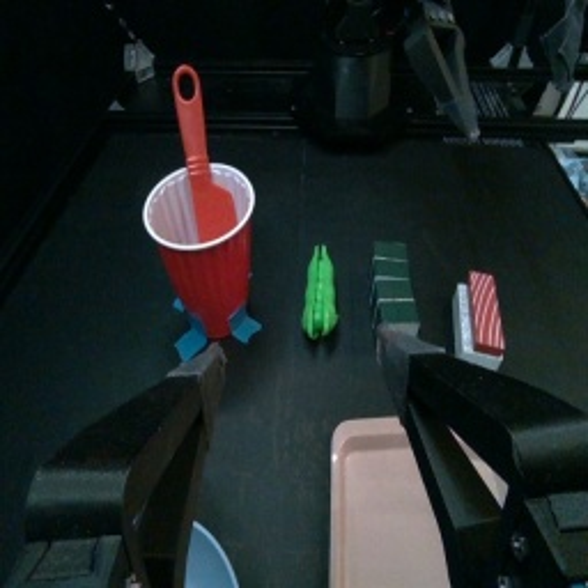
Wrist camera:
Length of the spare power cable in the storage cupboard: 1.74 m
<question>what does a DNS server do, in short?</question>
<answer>turns domain names into IP addresses</answer>
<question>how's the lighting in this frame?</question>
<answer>It's fairly dim, with the background going almost black.</answer>
<question>Please determine how far apart the spot at pixel (370,432) and the spot at pixel (276,540) are.</question>
<answer>Roughly 10.5cm.</answer>
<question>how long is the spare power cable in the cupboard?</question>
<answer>The spare power cable is 1.74 m long.</answer>
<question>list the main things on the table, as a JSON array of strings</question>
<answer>["red cup with a red-handled utensil in it", "blue tape", "bright green pod-shaped object", "row of dark green blocks", "red striped block", "pale grey block", "pink tray", "light blue round item, partly in view"]</answer>
<question>How far is the spot at pixel (299,494) from the point at (403,494)?</question>
<answer>About 8.9cm, straight-line.</answer>
<question>i need the depth for the spot at pixel (359,563)</question>
<answer>Looks like 28.0cm.</answer>
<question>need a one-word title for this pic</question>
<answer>Tabletop</answer>
<question>Tell me how far into the scene the point at (403,494) sits, measured from the camera.</question>
<answer>30.7cm, roughly.</answer>
